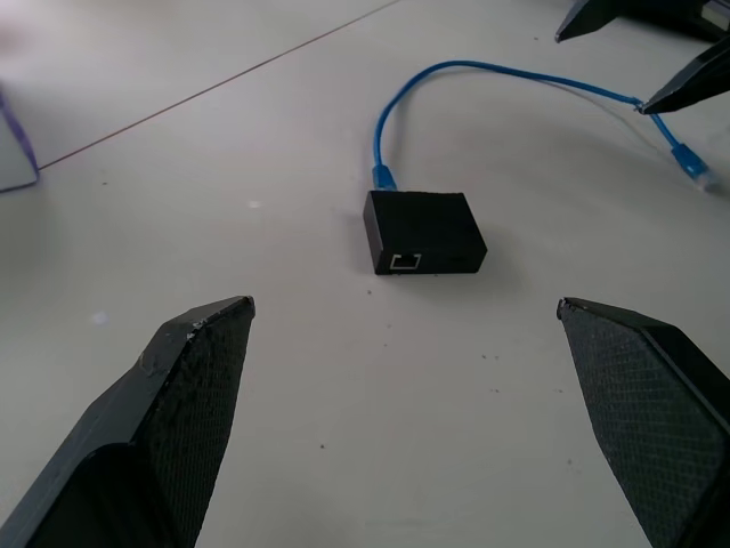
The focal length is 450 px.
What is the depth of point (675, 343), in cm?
7.0
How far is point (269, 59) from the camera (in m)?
0.340
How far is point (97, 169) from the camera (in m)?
0.233
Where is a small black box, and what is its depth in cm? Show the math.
Location: (422, 233)
Opposite edges: (368, 233), (478, 230)
Apparent span = sqrt((478 - 368)^2 + (233 - 230)^2) = 110 px
Actual span ≈ 5.4 cm
Depth = focal length * actual span / apparent span = 450 * 5.4 / 110 = 22.1 cm
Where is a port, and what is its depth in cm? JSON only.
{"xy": [408, 262], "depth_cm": 21.1}
